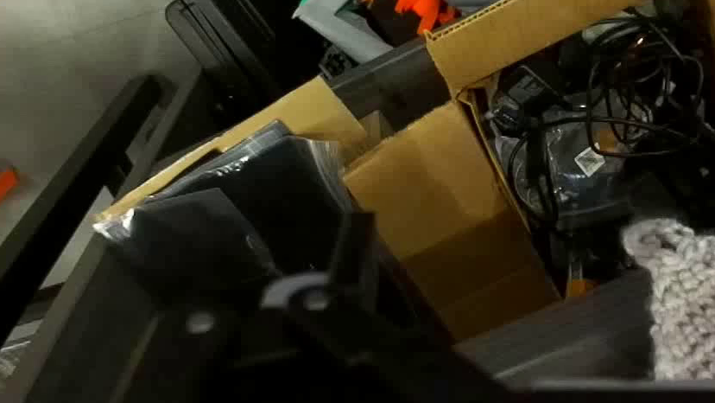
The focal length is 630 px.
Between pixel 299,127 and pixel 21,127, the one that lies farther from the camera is pixel 21,127.
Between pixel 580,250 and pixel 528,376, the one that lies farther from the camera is pixel 580,250.
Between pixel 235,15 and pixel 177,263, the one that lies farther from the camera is pixel 235,15.
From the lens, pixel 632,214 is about 20.8 inches away.
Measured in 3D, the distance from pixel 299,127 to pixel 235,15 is 16.7 inches.
